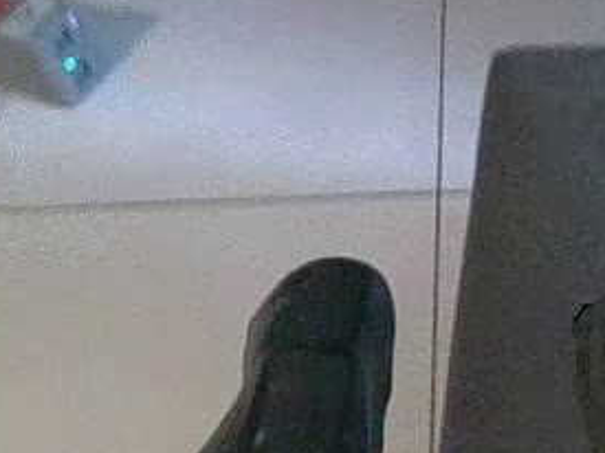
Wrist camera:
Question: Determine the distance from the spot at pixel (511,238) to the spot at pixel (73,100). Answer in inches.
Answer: Going straight from the spot at pixel (511,238) to the spot at pixel (73,100) covers 30.4in.

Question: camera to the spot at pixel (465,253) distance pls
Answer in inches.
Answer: The range from the camera to the spot at pixel (465,253) is 18.7in.

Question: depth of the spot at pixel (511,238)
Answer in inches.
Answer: The camera sees the spot at pixel (511,238) at a depth of 17.9in.

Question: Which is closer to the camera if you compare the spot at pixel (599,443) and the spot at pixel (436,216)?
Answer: For the spot at pixel (599,443) versus the spot at pixel (436,216), closer to the camera is the spot at pixel (599,443).

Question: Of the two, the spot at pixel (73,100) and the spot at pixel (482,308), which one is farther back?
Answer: Of the pair the spot at pixel (73,100) and the spot at pixel (482,308), the one farther out is the spot at pixel (73,100).

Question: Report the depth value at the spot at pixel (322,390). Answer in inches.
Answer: From where the picture was taken, the spot at pixel (322,390) is about 2.9in away.

